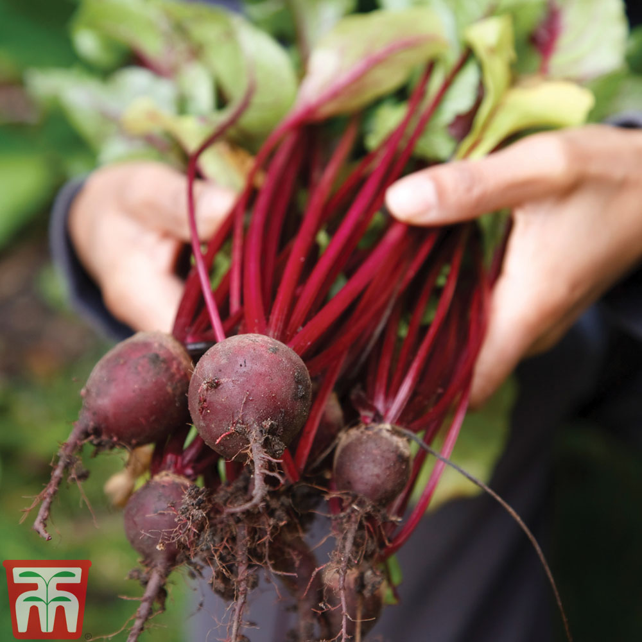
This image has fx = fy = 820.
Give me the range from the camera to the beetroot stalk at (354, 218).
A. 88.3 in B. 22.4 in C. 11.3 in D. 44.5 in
C. 11.3 in

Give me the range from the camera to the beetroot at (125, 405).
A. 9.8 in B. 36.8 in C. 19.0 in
A. 9.8 in

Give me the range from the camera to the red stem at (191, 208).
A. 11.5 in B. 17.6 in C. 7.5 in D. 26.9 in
A. 11.5 in

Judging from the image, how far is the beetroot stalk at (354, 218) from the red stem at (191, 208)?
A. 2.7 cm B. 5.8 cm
B. 5.8 cm

